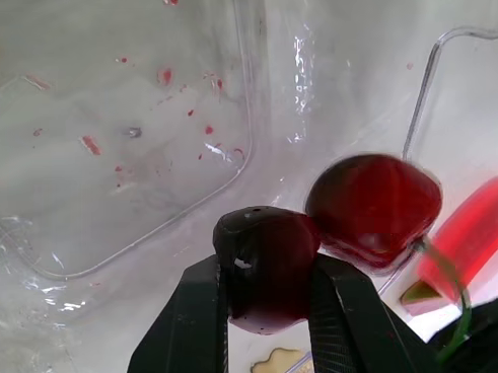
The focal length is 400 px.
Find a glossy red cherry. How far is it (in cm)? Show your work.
Pixel: (373, 203)
Opposite edges: (320, 176), (418, 239)
Span in pixels = sqrt((418 - 320)**2 + (239 - 176)**2) = 117 px
True span ~ 2.8 cm
Depth = focal length * true span / span in pixels = 400 * 2.8 / 117 = 9.6 cm
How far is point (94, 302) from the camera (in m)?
0.17
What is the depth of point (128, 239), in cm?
15.8
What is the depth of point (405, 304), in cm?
55.0
